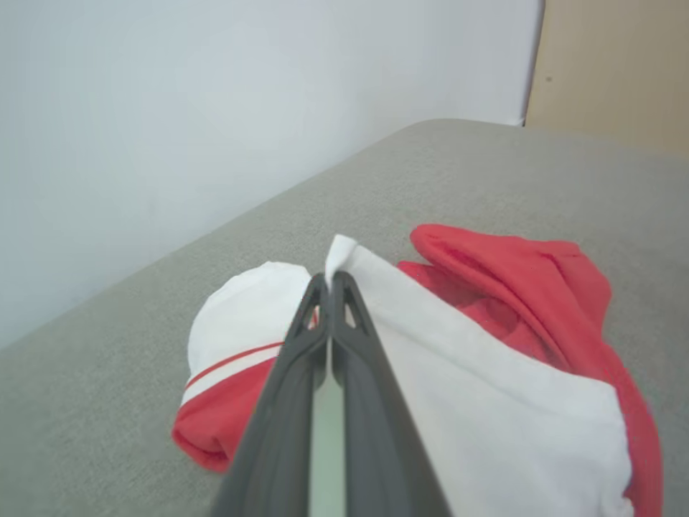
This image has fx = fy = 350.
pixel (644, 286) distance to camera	28.2 cm.
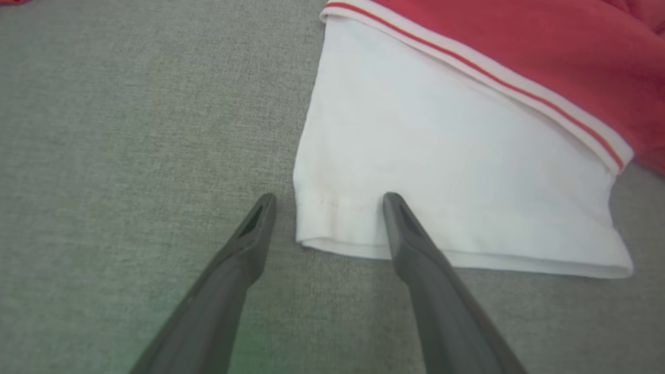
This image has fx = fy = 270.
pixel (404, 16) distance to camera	14.1 cm.
